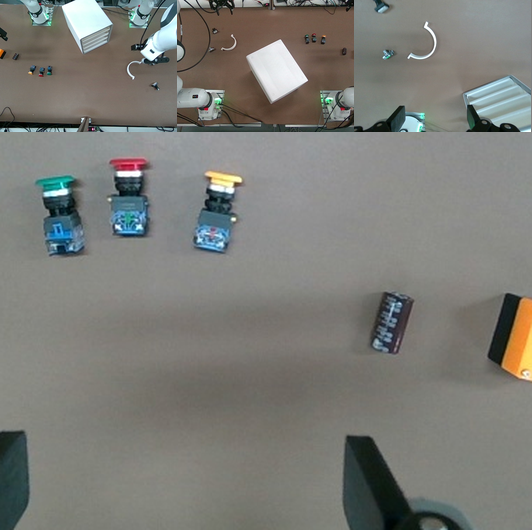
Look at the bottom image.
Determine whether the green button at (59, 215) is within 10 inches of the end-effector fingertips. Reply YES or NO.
NO
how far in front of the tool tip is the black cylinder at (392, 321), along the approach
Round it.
~0.39 metres
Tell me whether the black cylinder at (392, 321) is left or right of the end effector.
Right
